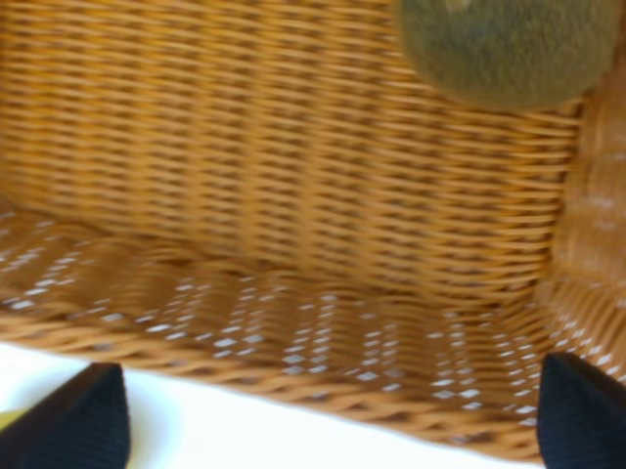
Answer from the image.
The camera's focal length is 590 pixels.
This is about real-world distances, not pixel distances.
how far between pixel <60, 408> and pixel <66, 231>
0.176 m
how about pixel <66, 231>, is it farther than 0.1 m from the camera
Yep
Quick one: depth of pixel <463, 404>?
0.196 m
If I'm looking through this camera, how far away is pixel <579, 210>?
0.230 m
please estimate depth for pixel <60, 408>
0.097 m
